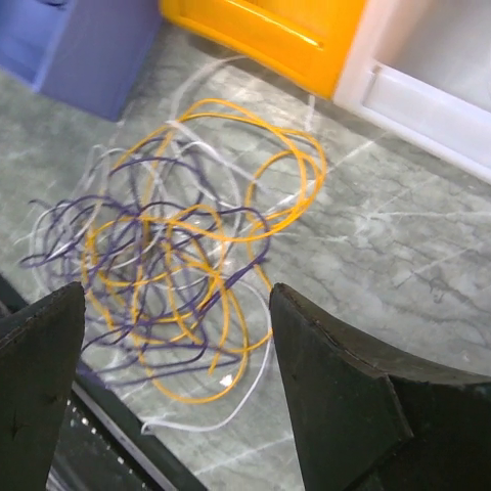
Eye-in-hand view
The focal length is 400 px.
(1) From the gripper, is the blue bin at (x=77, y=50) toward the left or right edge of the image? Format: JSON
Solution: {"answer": "left"}
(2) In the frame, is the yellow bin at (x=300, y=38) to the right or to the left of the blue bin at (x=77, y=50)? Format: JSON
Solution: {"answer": "right"}
